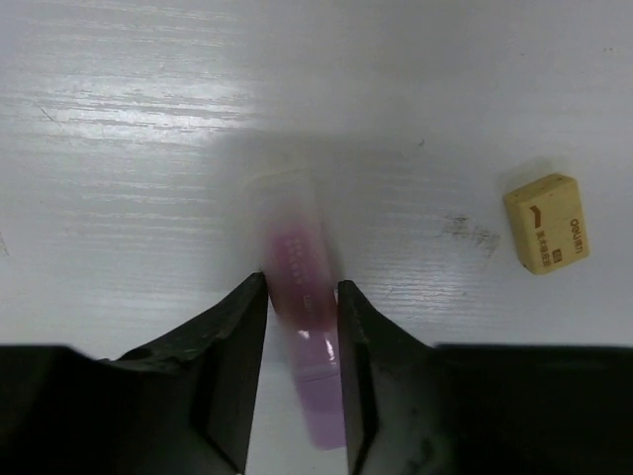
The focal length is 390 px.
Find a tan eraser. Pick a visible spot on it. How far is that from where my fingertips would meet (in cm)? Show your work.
Where the fingertips would meet: pixel (300, 284), depth ≈ 14.9 cm
Tan eraser: pixel (546, 223), depth ≈ 13.9 cm
Forward = object depth - fingertip depth = 13.9 - 14.9 = -1.0 cm
Right of the fingertips ≈ 8.9 cm
Down from the fingertips ≈ -2.3 cm
Total distance = sqrt(forward^2 + right^2 + down^2) = sqrt((-1.0)^2 + 8.9^2 + (-2.3)^2) = 9.2 cm
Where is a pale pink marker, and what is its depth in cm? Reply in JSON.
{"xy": [301, 327], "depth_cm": 15.1}
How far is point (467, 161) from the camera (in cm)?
14.0
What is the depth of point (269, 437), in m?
0.182
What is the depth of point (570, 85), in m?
0.133
